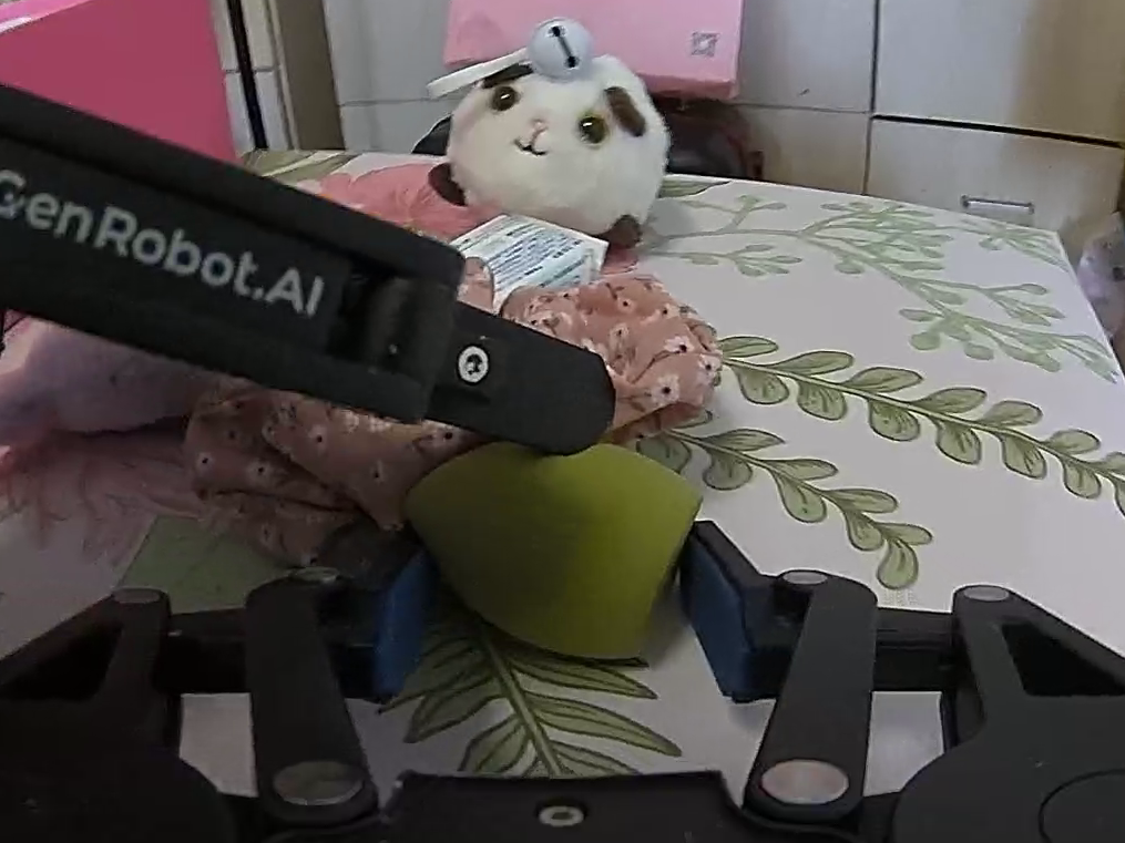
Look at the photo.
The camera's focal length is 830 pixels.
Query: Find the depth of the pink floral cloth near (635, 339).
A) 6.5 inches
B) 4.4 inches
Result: A
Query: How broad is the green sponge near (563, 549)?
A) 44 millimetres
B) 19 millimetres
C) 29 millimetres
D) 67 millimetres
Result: A
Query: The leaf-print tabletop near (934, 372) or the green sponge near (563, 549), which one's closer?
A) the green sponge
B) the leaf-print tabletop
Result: A
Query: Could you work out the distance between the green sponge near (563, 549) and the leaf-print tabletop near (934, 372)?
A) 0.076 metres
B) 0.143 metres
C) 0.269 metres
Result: B
